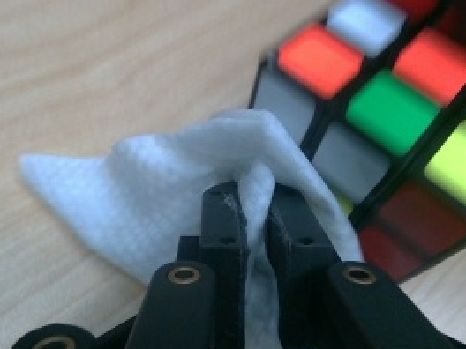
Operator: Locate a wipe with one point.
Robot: (193, 189)
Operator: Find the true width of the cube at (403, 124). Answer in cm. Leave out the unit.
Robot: 1.5
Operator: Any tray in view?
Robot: no
